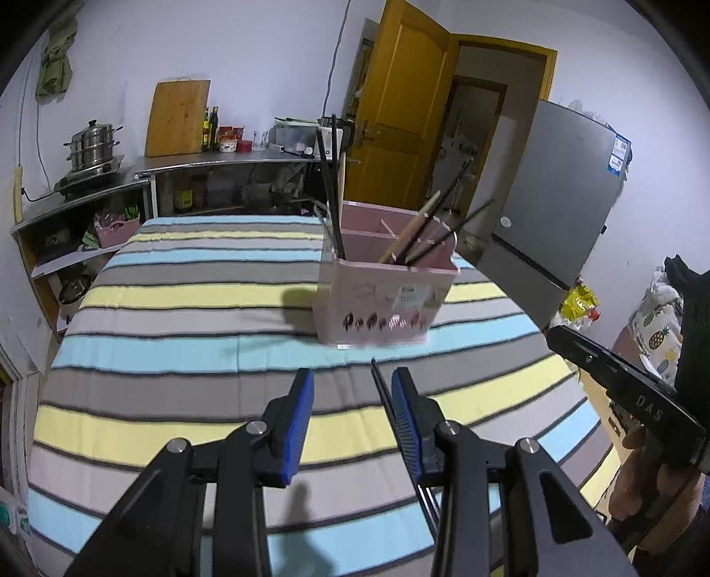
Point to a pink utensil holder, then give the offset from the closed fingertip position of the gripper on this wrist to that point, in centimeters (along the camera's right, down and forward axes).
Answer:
(381, 289), offset (3.1, -5.1, 14.5)

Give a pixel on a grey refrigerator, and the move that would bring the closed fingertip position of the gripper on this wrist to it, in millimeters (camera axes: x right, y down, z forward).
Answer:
(559, 213), offset (910, -435, 756)

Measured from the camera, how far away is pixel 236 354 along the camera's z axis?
0.27 m

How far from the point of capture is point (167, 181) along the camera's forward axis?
3.483 feet

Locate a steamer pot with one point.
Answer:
(92, 144)

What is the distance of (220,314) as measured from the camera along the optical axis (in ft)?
1.00

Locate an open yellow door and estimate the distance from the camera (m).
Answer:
[399,115], 1.475 m

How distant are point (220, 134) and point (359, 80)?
3.154ft

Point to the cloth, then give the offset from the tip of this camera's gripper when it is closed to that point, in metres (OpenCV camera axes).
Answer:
[345, 396], offset (-0.005, 0.055, 0.130)

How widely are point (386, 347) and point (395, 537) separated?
0.705ft

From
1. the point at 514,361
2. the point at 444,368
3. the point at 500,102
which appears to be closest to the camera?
the point at 444,368

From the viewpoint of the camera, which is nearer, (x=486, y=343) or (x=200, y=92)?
(x=486, y=343)

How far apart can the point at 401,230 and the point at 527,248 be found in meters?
1.06

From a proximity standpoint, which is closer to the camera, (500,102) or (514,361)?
(514,361)

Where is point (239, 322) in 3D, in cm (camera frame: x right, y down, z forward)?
(-13.2, 2.1, 30.4)

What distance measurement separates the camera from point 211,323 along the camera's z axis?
29.1 centimetres

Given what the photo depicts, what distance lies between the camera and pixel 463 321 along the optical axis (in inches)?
15.64

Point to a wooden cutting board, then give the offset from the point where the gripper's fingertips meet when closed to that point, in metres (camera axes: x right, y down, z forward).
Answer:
(177, 118), offset (-0.903, -1.004, 0.820)

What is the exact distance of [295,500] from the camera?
0.17 m

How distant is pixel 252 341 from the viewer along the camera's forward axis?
28.6 cm

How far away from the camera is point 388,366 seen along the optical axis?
302 mm

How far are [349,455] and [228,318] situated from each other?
0.21 meters

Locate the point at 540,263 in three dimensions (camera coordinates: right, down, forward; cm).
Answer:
(86.7, -19.0, 102.5)
